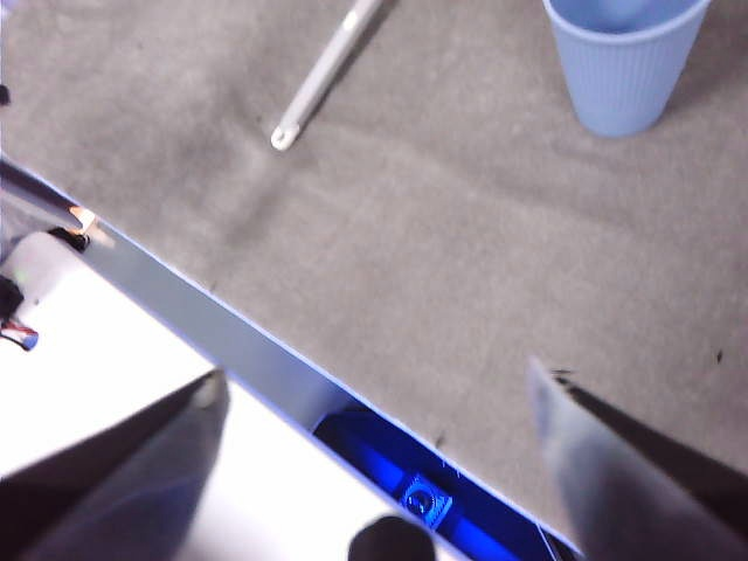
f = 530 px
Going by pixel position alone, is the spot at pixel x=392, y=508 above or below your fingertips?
Below
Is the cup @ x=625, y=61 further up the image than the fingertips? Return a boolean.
True
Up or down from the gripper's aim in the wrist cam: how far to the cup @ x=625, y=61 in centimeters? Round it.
Up 8 centimetres
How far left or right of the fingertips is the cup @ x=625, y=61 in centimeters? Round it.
Right 12 centimetres
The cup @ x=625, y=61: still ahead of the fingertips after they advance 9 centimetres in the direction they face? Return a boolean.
True
